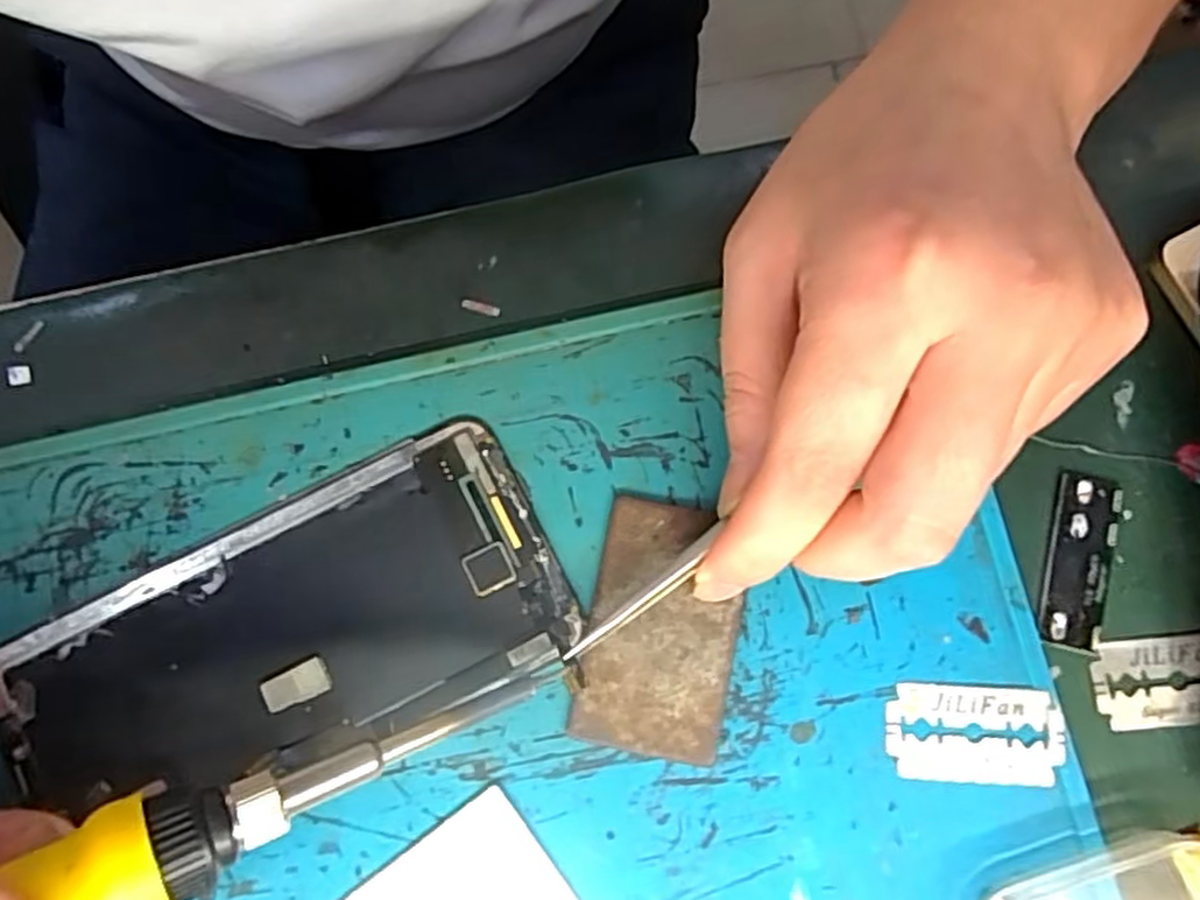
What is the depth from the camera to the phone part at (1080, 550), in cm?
20.2
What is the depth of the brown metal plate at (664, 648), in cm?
19.7
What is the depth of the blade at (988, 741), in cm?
19.4
